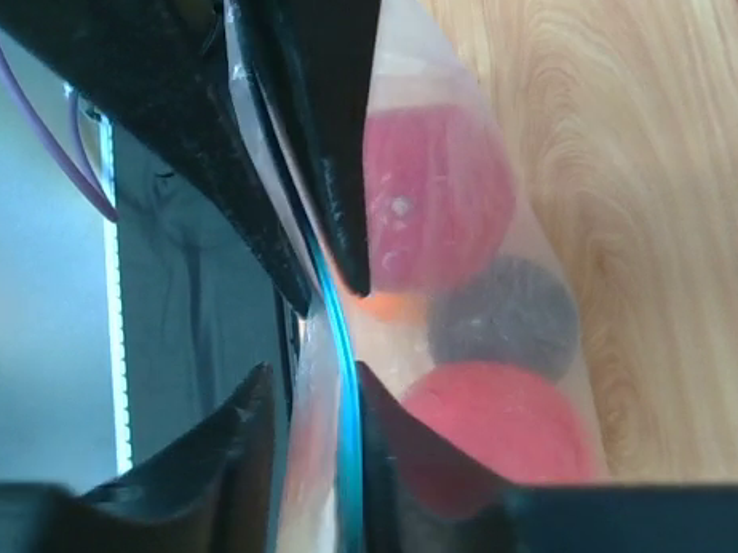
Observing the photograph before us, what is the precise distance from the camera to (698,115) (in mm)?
319

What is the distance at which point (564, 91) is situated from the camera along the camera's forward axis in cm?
34.3

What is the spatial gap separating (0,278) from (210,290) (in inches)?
7.65

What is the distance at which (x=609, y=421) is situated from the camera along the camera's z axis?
0.310 m

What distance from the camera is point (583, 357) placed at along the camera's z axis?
31.9cm

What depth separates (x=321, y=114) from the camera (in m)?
0.088

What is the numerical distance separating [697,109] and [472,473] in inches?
11.77

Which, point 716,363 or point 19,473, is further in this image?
point 19,473

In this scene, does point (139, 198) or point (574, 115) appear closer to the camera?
point (574, 115)

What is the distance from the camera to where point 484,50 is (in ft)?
1.183

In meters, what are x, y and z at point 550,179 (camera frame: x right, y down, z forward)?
(0.095, -0.051, 0.338)

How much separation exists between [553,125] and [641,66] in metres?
0.051

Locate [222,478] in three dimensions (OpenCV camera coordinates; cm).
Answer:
(-1.9, 2.6, 7.9)

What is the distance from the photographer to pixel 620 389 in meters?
0.311

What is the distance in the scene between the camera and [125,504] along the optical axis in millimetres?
67

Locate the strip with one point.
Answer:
[349, 440]

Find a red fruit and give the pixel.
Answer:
(436,202)

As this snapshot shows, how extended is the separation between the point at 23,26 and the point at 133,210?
15.11 inches

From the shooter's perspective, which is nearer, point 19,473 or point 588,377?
point 588,377
